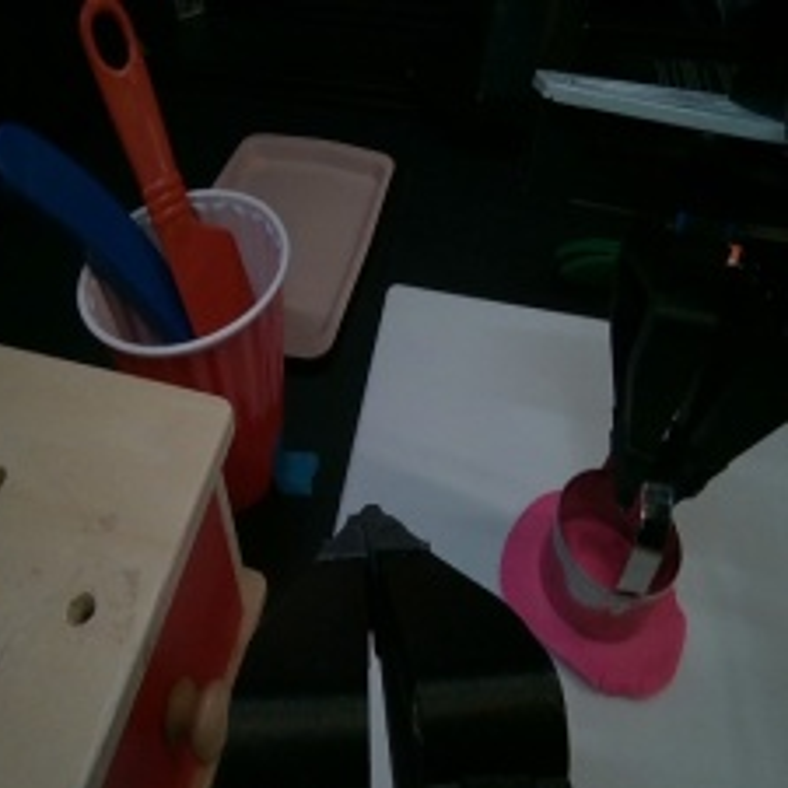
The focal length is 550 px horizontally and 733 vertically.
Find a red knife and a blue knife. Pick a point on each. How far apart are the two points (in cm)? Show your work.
Red knife: at (131, 124), depth ≈ 25.2 cm
Blue knife: at (68, 194), depth ≈ 23.5 cm
Difference in the image plane ≈ 3.7 cm
Depth difference = 25.2 − 23.5 = 1.7 cm
Straight-line distance = √(difference in the image plane² + depth difference²) = √(3.7² + 1.7²) = 4.1 cm
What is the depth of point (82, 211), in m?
0.24
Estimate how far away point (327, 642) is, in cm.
8.5
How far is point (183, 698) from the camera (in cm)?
20.3
